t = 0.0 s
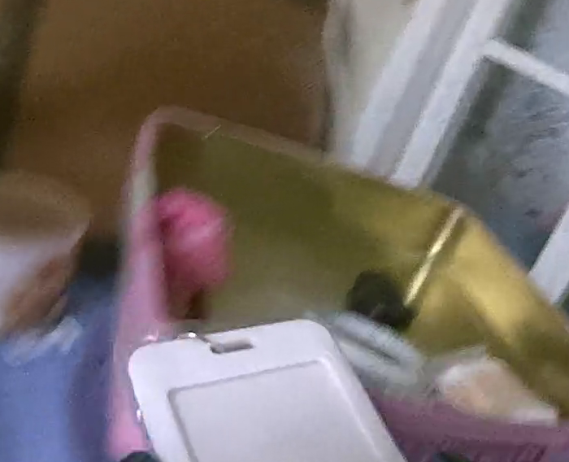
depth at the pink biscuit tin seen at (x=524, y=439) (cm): 26.5
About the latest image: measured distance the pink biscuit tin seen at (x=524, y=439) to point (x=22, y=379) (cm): 24.2
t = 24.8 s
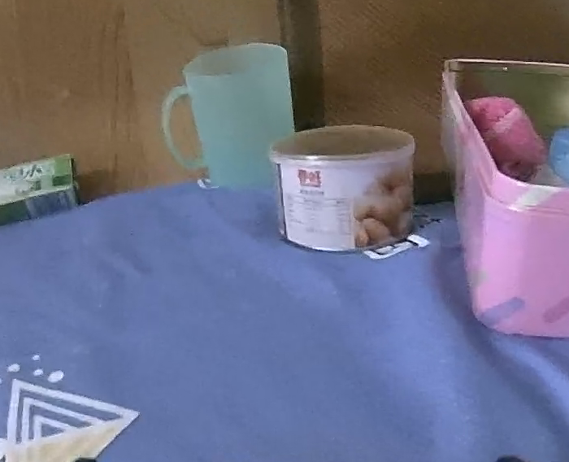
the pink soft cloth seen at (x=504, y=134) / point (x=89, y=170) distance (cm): 34.6
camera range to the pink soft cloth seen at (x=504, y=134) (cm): 35.7
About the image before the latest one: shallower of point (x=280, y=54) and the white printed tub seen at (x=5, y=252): white printed tub seen at (x=5, y=252)
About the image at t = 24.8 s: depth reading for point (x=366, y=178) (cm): 32.4
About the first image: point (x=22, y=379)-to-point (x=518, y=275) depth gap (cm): 21.2
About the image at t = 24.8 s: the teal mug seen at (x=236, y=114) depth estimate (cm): 45.3
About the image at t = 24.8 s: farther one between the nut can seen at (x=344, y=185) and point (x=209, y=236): point (x=209, y=236)
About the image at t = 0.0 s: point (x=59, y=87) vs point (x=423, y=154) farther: point (x=423, y=154)
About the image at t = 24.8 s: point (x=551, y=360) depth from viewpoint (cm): 23.1
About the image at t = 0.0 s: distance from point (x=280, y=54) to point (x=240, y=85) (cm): 5.1
